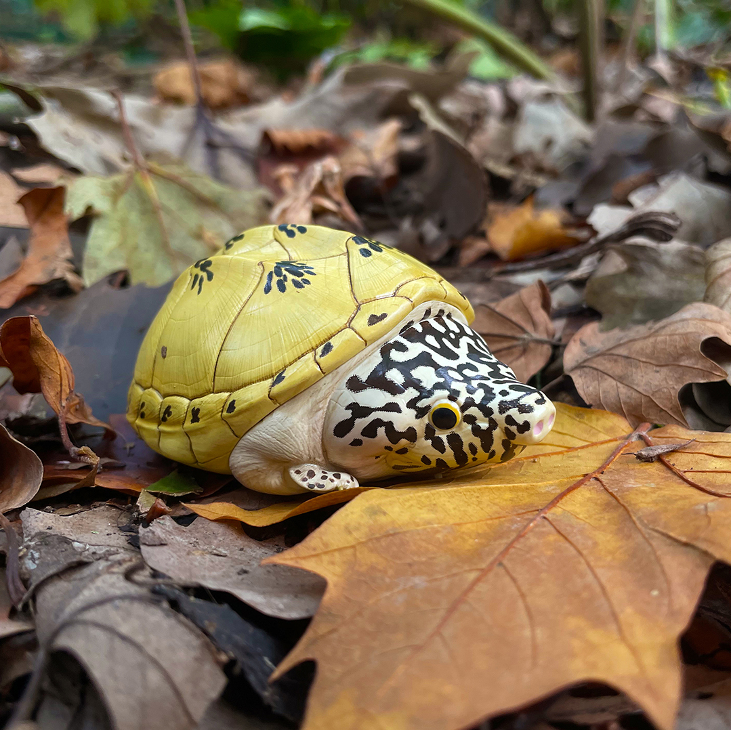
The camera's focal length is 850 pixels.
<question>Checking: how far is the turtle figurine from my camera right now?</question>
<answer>20.9 cm.</answer>
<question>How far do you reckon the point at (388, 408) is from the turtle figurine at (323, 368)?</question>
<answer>1.9 cm.</answer>
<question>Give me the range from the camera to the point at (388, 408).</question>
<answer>20.9 cm.</answer>
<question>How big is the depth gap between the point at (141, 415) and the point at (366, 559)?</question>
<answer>5.9 cm.</answer>
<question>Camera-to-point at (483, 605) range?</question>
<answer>16.4 cm.</answer>
